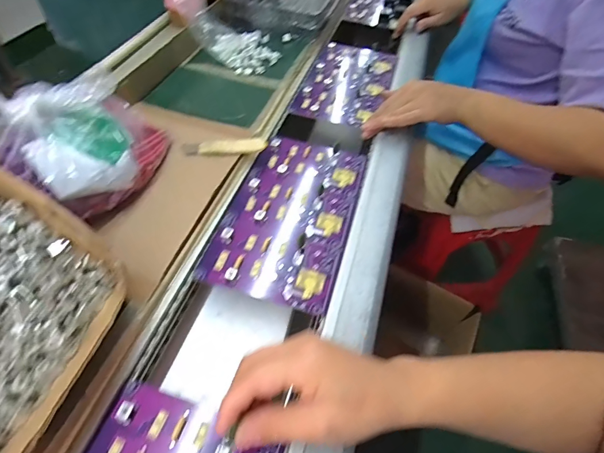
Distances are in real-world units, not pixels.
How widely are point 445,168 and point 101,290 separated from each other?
676mm

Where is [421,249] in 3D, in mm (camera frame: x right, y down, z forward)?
(332, 63, 1028)

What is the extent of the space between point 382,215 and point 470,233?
58.4 cm

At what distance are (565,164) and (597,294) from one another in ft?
2.811

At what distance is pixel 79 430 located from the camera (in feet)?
0.930

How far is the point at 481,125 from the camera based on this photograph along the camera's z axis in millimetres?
526

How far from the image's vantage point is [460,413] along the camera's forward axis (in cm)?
27.2

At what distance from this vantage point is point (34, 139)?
349mm

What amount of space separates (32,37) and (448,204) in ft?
7.673

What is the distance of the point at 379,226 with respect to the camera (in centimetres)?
42.2

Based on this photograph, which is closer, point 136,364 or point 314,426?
point 314,426

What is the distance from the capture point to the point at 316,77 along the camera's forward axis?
2.138ft

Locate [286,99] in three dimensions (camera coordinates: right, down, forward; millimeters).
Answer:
(-25, -200, 586)

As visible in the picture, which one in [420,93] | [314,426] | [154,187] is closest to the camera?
[314,426]

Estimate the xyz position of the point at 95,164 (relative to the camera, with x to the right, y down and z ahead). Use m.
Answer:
(-0.205, -0.062, 0.370)

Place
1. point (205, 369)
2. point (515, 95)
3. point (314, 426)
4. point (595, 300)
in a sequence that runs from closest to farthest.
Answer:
point (314, 426) → point (205, 369) → point (515, 95) → point (595, 300)

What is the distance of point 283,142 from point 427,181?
0.410 m

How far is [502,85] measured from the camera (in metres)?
0.645

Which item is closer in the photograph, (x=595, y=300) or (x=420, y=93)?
(x=420, y=93)

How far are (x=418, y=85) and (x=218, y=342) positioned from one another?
0.420 metres

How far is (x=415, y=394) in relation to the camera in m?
0.264

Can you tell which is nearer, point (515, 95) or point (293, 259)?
point (293, 259)

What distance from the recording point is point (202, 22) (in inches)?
24.23
